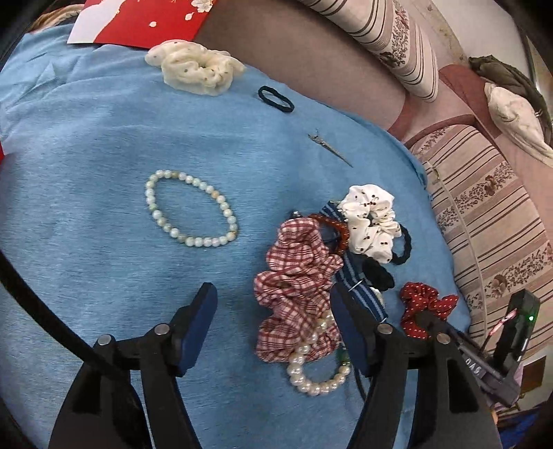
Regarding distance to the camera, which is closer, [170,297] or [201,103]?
[170,297]

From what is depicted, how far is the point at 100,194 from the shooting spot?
0.096m

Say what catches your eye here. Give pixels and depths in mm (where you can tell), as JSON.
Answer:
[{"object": "blue cloth", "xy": [86, 173]}, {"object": "cream scrunchie", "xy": [193, 69], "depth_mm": 169}, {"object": "thin black hair tie", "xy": [276, 98]}, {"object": "white pearl bracelet", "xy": [311, 373]}, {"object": "pale green bead bracelet", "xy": [190, 214]}, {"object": "metal hair clip", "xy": [329, 147], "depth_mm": 274}]

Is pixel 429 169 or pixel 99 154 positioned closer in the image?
pixel 99 154

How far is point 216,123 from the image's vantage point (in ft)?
0.569

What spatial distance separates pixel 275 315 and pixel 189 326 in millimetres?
47

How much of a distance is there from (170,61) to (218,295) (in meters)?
0.229

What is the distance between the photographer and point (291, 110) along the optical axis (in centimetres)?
25.6

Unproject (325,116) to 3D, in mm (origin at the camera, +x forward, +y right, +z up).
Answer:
(342, 91, 207)

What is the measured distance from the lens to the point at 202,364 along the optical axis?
0.092 m

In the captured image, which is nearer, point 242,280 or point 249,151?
point 242,280

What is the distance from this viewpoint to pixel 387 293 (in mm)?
204

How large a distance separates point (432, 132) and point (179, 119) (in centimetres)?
71.9

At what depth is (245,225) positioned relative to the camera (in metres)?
0.144

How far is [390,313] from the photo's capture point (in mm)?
193

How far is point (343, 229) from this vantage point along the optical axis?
0.177m

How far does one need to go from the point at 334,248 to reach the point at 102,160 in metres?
0.194

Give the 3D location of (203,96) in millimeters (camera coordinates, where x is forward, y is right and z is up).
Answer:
(186, -77, 143)
